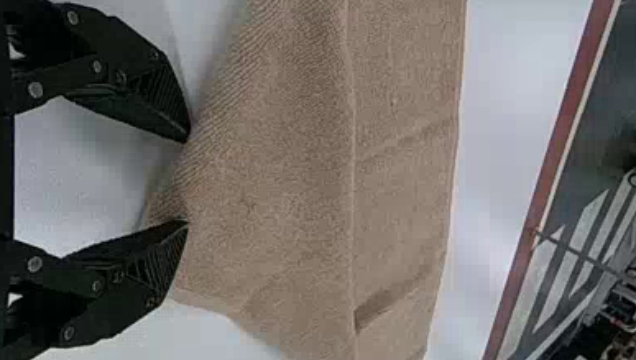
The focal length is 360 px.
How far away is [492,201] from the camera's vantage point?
0.46m

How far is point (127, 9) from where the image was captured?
0.17 m

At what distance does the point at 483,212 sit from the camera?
46.5 cm

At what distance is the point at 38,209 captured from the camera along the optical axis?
181 mm

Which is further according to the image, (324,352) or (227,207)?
(324,352)

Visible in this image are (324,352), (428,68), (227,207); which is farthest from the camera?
(324,352)

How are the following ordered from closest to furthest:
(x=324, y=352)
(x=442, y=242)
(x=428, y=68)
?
(x=428, y=68), (x=324, y=352), (x=442, y=242)

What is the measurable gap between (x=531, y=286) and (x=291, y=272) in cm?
449.8

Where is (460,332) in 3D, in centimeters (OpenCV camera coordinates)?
(24.7, 26.5, 61.8)

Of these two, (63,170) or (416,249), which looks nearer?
(63,170)

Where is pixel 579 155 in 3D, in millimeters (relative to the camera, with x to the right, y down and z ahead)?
(2301, -218, 3143)

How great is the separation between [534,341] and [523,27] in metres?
6.20

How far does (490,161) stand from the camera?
41.6 cm

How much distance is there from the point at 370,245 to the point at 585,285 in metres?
6.91

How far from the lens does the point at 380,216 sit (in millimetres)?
325

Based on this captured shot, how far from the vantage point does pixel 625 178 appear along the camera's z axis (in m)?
4.36

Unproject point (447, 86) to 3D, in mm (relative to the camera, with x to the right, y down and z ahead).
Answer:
(110, -80, 303)

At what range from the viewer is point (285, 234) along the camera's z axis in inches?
10.49

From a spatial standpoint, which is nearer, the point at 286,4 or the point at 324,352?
the point at 286,4

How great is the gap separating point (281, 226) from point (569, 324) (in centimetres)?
783.2

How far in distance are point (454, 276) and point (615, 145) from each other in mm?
4218

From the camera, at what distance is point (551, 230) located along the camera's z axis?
11.686 ft

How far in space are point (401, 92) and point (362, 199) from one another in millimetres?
92
